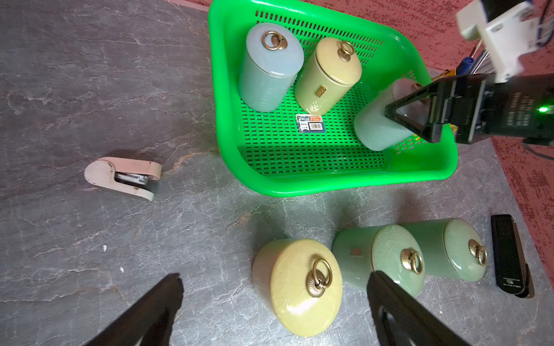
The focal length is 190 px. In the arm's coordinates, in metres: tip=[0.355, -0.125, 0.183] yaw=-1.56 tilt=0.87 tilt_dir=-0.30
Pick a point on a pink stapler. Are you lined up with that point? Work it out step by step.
Pink stapler: at (125, 176)
Going straight down, the gripper lands at: (230, 260)
Offset right in the picture ≈ -0.124 m
Offset up in the picture ≈ 0.086 m
Picture right, in the arm's axes = (cos(yaw), sin(yaw)) = (cos(-1.56), sin(-1.56)) = (0.011, -1.000)
Picture up, in the arm's axes = (-sin(yaw), cos(yaw)) = (1.000, 0.011)
Move = offset right × picture right + offset up × picture up = -0.124 × (0.011, -1.000) + 0.086 × (1.000, 0.011) = (0.085, 0.125) m
Target = tip + move = (0.355, -0.125) + (0.085, 0.125) = (0.440, 0.000) m
Length of the move = √(0.085² + 0.125²) = 0.151 m
Lined up (within 0.02 m)? 0.151 ≥ 0.02, so no
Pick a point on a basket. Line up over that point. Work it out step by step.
Basket: at (285, 162)
Going straight down, the gripper lands at: (230, 260)
Offset right in the picture ≈ 0.078 m
Offset up in the picture ≈ 0.133 m
Picture right, in the arm's axes = (cos(yaw), sin(yaw)) = (cos(-1.56), sin(-1.56)) = (0.011, -1.000)
Picture up, in the arm's axes = (-sin(yaw), cos(yaw)) = (1.000, 0.011)
Move = offset right × picture right + offset up × picture up = 0.078 × (0.011, -1.000) + 0.133 × (1.000, 0.011) = (0.134, -0.077) m
Target = tip + move = (0.355, -0.125) + (0.134, -0.077) = (0.489, -0.202) m
Length of the move = √(0.134² + (-0.077)²) = 0.155 m
Lined up before moving (within 0.02 m)? 0.155 ≥ 0.02, so no
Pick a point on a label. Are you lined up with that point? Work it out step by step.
Label: at (310, 123)
Going straight down, the gripper lands at: (230, 260)
Offset right in the picture ≈ 0.127 m
Offset up in the picture ≈ 0.211 m
Picture right, in the arm's axes = (cos(yaw), sin(yaw)) = (cos(-1.56), sin(-1.56)) = (0.011, -1.000)
Picture up, in the arm's axes = (-sin(yaw), cos(yaw)) = (1.000, 0.011)
Move = offset right × picture right + offset up × picture up = 0.127 × (0.011, -1.000) + 0.211 × (1.000, 0.011) = (0.212, -0.125) m
Target = tip + move = (0.355, -0.125) + (0.212, -0.125) = (0.567, -0.250) m
Length of the move = √(0.212² + (-0.125)²) = 0.246 m
Lined up (within 0.02 m)? 0.246 ≥ 0.02, so no
